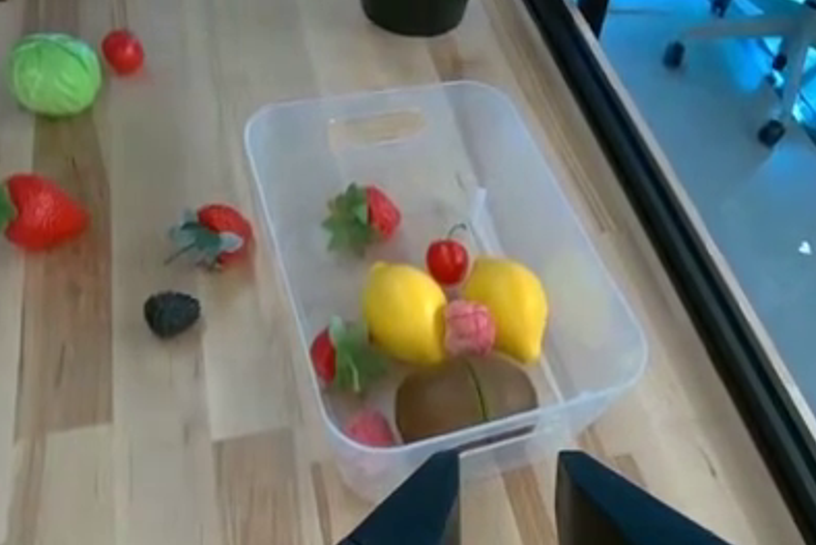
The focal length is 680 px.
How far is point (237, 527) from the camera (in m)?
0.301
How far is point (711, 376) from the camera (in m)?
0.376
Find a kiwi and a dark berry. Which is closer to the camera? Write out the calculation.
Kiwi: at (462, 396), depth ≈ 30.3 cm
Dark berry: at (168, 311), depth ≈ 33.5 cm
Depths: 30.3 < 33.5
Answer: kiwi
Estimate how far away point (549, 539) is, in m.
0.315
